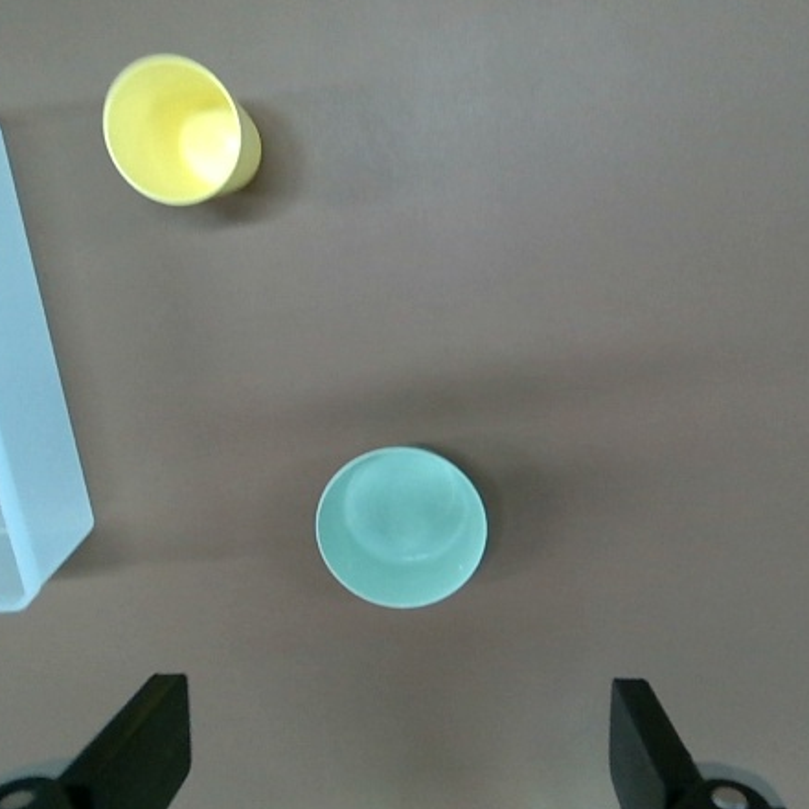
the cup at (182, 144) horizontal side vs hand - Left.
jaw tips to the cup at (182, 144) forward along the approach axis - 32.7 centimeters.
